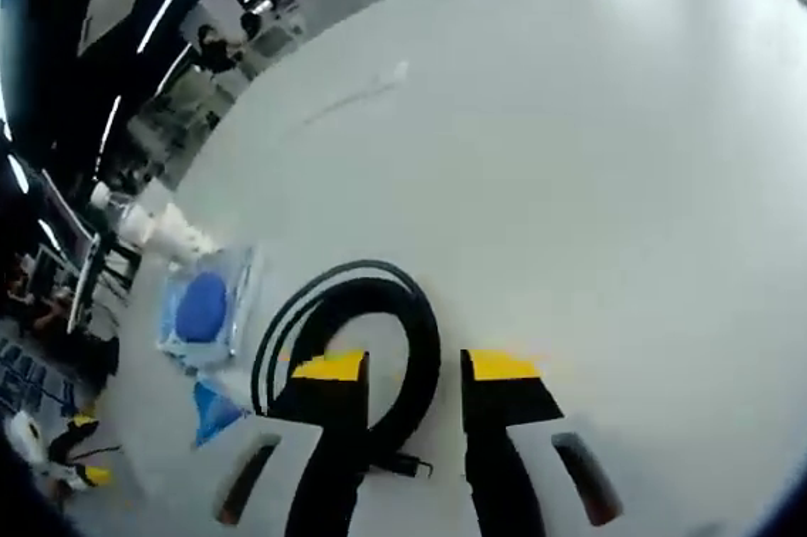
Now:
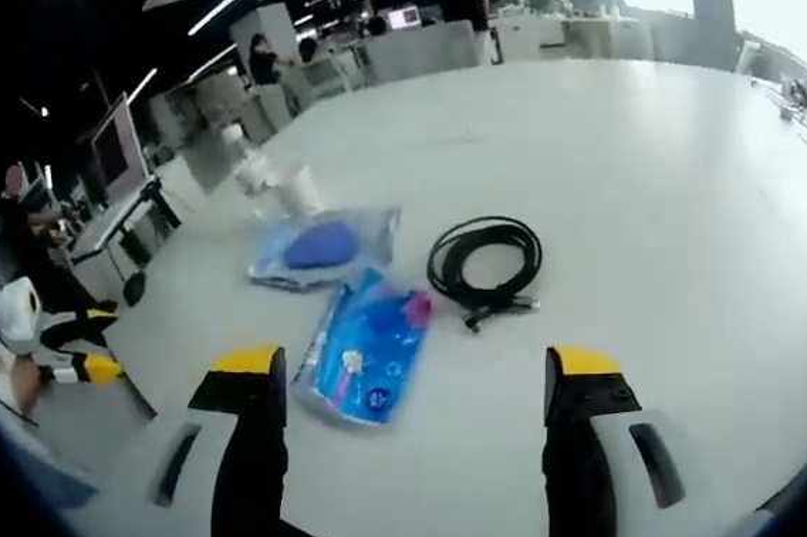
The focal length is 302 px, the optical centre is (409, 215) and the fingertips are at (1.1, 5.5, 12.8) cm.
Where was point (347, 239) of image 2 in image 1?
[219, 296]
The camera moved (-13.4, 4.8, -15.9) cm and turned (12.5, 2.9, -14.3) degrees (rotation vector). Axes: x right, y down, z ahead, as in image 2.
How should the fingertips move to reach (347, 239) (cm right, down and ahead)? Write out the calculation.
Match in image 1: (219, 296)
Lens distortion: too large to triangulate
Estimated depth ≈ 36.3 cm
Right of the camera = (x - centre x) * depth / focal length = (347 - 409) * 36.3 / 302 = -7.5 cm
Down from the camera = (y - centre y) * depth / focal length = (239 - 215) * 36.3 / 302 = 2.9 cm
Offset = (right, down, depth) - fingertips = (-7.5, 2.9, 36.3) - (1.1, 5.5, 12.8) = (-8.6, -2.6, 23.5) cm
If I closed now, would that point be between the fingertips? no
